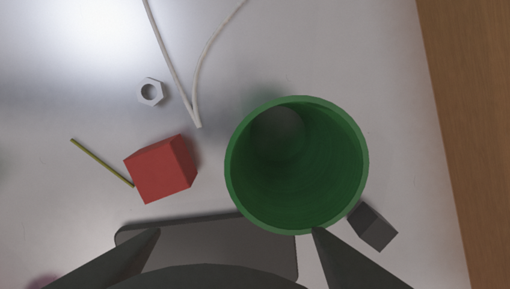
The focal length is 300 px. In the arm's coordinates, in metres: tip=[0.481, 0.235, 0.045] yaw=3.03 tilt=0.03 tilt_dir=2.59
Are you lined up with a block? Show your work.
Block: at (162, 168)
Going straight down, the gripper lands at: (239, 171)
Error right in the picture ≈ -0.054 m
Error up in the picture ≈ 0.014 m
Picture right, in the arm's axes = (cos(yaw), sin(yaw)) = (cos(3.03), sin(3.03)) = (-0.994, 0.111)
Picture up, in the arm's axes = (-sin(yaw), cos(yaw)) = (-0.111, -0.994)
Move = error right × picture right + error up × picture up = -0.054 × (-0.994, 0.111) + 0.014 × (-0.111, -0.994) = (0.052, -0.020) m
Goal = tip + move = (0.481, 0.235) + (0.052, -0.020) = (0.533, 0.215) m
Distance to move = √(0.052² + (-0.020)²) = 0.056 m
Lined up (within 0.02 m)? 0.056 ≥ 0.02, so no
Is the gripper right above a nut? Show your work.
Nut: at (142, 94)
Going straight down, the gripper lands at: (239, 171)
Error right in the picture ≈ -0.073 m
Error up in the picture ≈ 0.064 m
Picture right, in the arm's axes = (cos(yaw), sin(yaw)) = (cos(3.03), sin(3.03)) = (-0.994, 0.111)
Picture up, in the arm's axes = (-sin(yaw), cos(yaw)) = (-0.111, -0.994)
Move = error right × picture right + error up × picture up = -0.073 × (-0.994, 0.111) + 0.064 × (-0.111, -0.994) = (0.065, -0.072) m
Goal = tip + move = (0.481, 0.235) + (0.065, -0.072) = (0.546, 0.163) m
Distance to move = √(0.065² + (-0.072)²) = 0.097 m
Lined up (within 0.02 m)? 0.097 ≥ 0.02, so no
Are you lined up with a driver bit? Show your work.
Driver bit: at (102, 162)
Going straight down, the gripper lands at: (239, 171)
Error right in the picture ≈ -0.111 m
Error up in the picture ≈ 0.010 m
Picture right, in the arm's axes = (cos(yaw), sin(yaw)) = (cos(3.03), sin(3.03)) = (-0.994, 0.111)
Picture up, in the arm's axes = (-sin(yaw), cos(yaw)) = (-0.111, -0.994)
Move = error right × picture right + error up × picture up = -0.111 × (-0.994, 0.111) + 0.010 × (-0.111, -0.994) = (0.109, -0.022) m
Goal = tip + move = (0.481, 0.235) + (0.109, -0.022) = (0.590, 0.213) m
Distance to move = √(0.109² + (-0.022)²) = 0.111 m
Lined up (within 0.02 m)? 0.111 ≥ 0.02, so no
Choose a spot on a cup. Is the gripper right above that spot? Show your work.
Cup: at (296, 164)
Going straight down, the gripper lands at: (239, 171)
Error right in the picture ≈ 0.044 m
Error up in the picture ≈ 0.011 m
Picture right, in the arm's axes = (cos(yaw), sin(yaw)) = (cos(3.03), sin(3.03)) = (-0.994, 0.111)
Picture up, in the arm's axes = (-sin(yaw), cos(yaw)) = (-0.111, -0.994)
Move = error right × picture right + error up × picture up = 0.044 × (-0.994, 0.111) + 0.011 × (-0.111, -0.994) = (-0.045, -0.006) m
Goal = tip + move = (0.481, 0.235) + (-0.045, -0.006) = (0.436, 0.229) m
Distance to move = √((-0.045)² + (-0.006)²) = 0.045 m
Lined up (within 0.02 m)? 0.045 ≥ 0.02, so no
